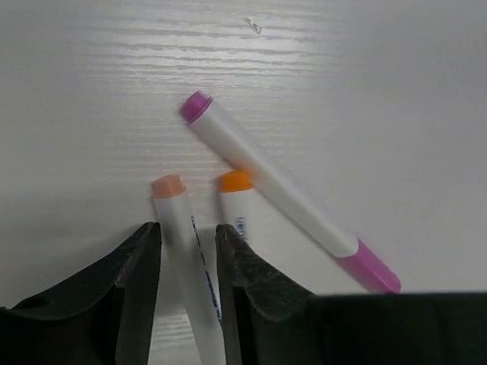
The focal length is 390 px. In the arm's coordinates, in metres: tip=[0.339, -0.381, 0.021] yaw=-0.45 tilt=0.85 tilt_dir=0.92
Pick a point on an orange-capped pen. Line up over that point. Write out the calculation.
Orange-capped pen: pixel (237, 205)
Where the gripper would land: (186, 230)
Error right in the image ≈ 0.020 m
Error up in the image ≈ 0.010 m
Image right, in the arm's axes = (cos(yaw), sin(yaw)) = (cos(-0.45), sin(-0.45)) = (0.900, -0.435)
Image up, in the arm's axes = (-sin(yaw), cos(yaw)) = (0.435, 0.900)
Move = error right × image right + error up × image up = 0.020 × (0.900, -0.435) + 0.010 × (0.435, 0.900) = (0.022, 0.000) m
Target = tip + move = (0.339, -0.381) + (0.022, 0.000) = (0.361, -0.381) m
Distance to move = √(0.022² + 0.000²) = 0.022 m
Lined up before moving (within 0.02 m)? 0.022 ≥ 0.02, so no
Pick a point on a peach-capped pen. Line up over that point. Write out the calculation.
Peach-capped pen: pixel (176, 208)
Where the gripper would land: (186, 230)
Error right in the image ≈ -0.004 m
Error up in the image ≈ 0.009 m
Image right, in the arm's axes = (cos(yaw), sin(yaw)) = (cos(-0.45), sin(-0.45)) = (0.900, -0.435)
Image up, in the arm's axes = (-sin(yaw), cos(yaw)) = (0.435, 0.900)
Move = error right × image right + error up × image up = -0.004 × (0.900, -0.435) + 0.009 × (0.435, 0.900) = (0.000, 0.010) m
Target = tip + move = (0.339, -0.381) + (0.000, 0.010) = (0.339, -0.371) m
Distance to move = √(0.000² + 0.010²) = 0.010 m
Lined up before moving (within 0.02 m)? 0.010 < 0.02, so yes
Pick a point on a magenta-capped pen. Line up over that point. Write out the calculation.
Magenta-capped pen: pixel (277, 182)
Where the gripper would land: (186, 230)
Error right in the image ≈ 0.036 m
Error up in the image ≈ 0.018 m
Image right, in the arm's axes = (cos(yaw), sin(yaw)) = (cos(-0.45), sin(-0.45)) = (0.900, -0.435)
Image up, in the arm's axes = (-sin(yaw), cos(yaw)) = (0.435, 0.900)
Move = error right × image right + error up × image up = 0.036 × (0.900, -0.435) + 0.018 × (0.435, 0.900) = (0.040, 0.001) m
Target = tip + move = (0.339, -0.381) + (0.040, 0.001) = (0.379, -0.380) m
Distance to move = √(0.040² + 0.001²) = 0.040 m
Lined up before moving (within 0.02 m)? 0.040 ≥ 0.02, so no
